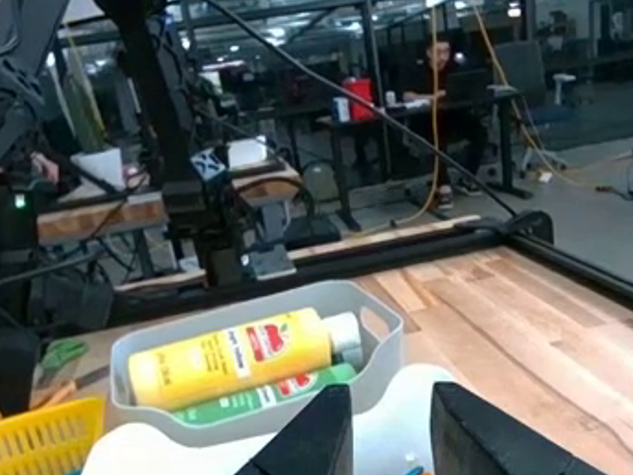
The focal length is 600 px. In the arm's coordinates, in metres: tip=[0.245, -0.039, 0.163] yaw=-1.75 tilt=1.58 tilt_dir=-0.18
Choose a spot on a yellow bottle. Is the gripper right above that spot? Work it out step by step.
Yellow bottle: pixel (249, 356)
Spot straight below the gripper: below the picture
Offset right in the picture: about -0.095 m
Offset up in the picture: about 0.278 m
Picture right, in the arm's axes = (cos(yaw), sin(yaw)) = (cos(-1.75), sin(-1.75)) = (-0.178, -0.984)
Picture up, in the arm's axes = (-sin(yaw), cos(yaw)) = (0.984, -0.178)
Move = offset right * picture right + offset up * picture up = -0.095 * (-0.178, -0.984) + 0.278 * (0.984, -0.178) = (0.290, 0.044) m
Target = tip + move = (0.245, -0.039) + (0.290, 0.044) = (0.535, 0.005) m
Distance to move = sqrt(0.290^2 + 0.044^2) = 0.293 m
Lined up (within 0.02 m)? 0.293 >= 0.02, so no
